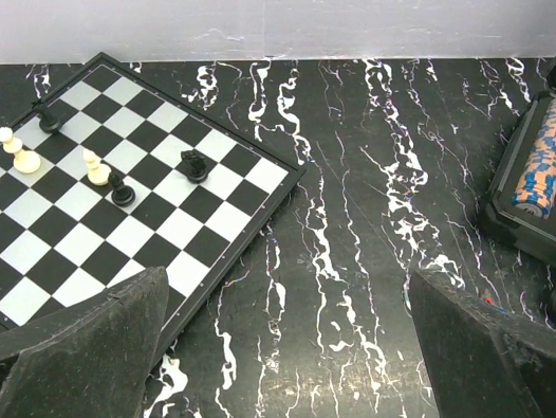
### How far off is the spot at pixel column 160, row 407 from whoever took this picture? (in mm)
369

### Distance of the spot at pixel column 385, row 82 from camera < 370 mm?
No

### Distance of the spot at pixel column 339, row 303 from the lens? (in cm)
42.3

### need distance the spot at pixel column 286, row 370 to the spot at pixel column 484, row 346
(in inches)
12.8

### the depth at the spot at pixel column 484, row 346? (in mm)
90

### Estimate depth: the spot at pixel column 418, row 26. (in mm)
566

